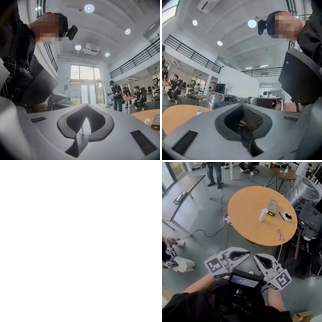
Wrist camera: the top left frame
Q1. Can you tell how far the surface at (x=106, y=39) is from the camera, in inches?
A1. 149.5

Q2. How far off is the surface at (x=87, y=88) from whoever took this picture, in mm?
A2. 5741

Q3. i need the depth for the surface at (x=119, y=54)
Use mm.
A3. 4515

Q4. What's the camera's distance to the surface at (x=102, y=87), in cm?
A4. 613.0

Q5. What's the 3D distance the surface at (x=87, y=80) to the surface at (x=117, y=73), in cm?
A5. 432.7

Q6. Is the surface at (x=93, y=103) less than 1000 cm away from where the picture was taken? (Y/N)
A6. Y

